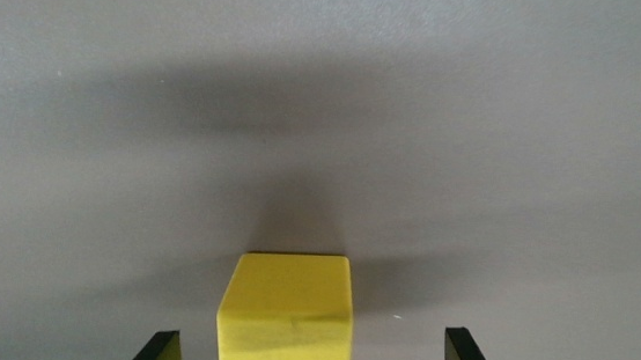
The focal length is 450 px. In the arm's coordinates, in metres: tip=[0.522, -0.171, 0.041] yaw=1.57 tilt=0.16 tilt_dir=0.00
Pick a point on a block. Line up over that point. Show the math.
Block: at (285, 316)
Spot straight below the gripper: (313, 337)
Offset right in the picture ≈ -0.010 m
Offset up in the picture ≈ 0.009 m
Picture right, in the arm's axes = (cos(yaw), sin(yaw)) = (cos(1.57), sin(1.57)) = (0.001, 1.000)
Picture up, in the arm's axes = (-sin(yaw), cos(yaw)) = (-1.000, 0.001)
Move = offset right × picture right + offset up × picture up = -0.010 × (0.001, 1.000) + 0.009 × (-1.000, 0.001) = (-0.009, -0.010) m
Goal = tip + move = (0.522, -0.171) + (-0.009, -0.010) = (0.513, -0.181) m
Distance to move = √((-0.009)² + (-0.010)²) = 0.013 m
Lined up to begin with (within 0.02 m)? 0.013 < 0.02, so yes
